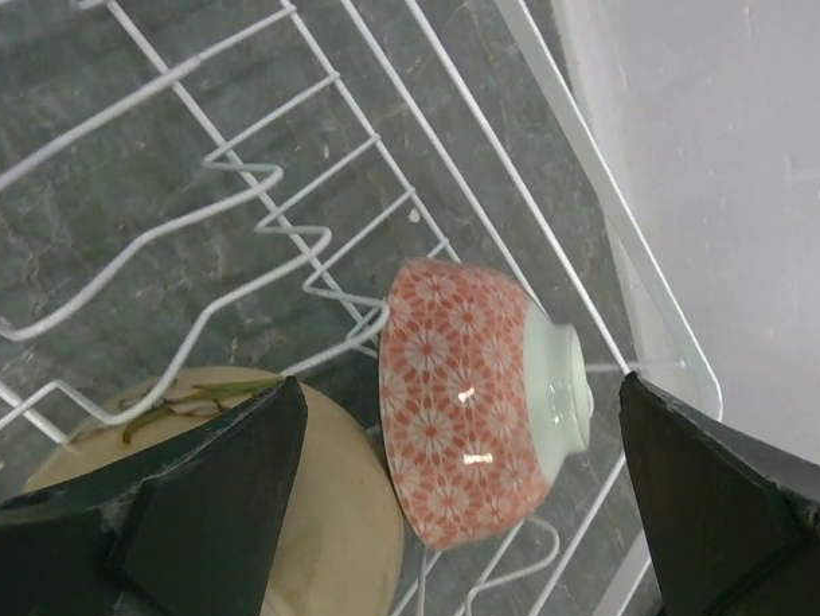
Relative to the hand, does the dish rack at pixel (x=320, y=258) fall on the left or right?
Confirmed: left.
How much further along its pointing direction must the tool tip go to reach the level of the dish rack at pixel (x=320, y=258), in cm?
The dish rack at pixel (x=320, y=258): 11.4 centimeters.
